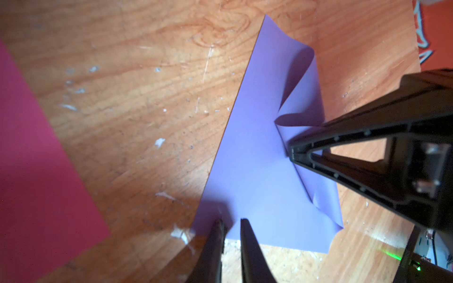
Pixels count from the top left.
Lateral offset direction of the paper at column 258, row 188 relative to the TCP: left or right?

right

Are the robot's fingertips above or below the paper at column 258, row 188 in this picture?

below

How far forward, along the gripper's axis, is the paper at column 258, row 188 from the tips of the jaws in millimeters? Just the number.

22

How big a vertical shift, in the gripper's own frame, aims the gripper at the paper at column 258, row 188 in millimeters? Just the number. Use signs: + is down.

-9

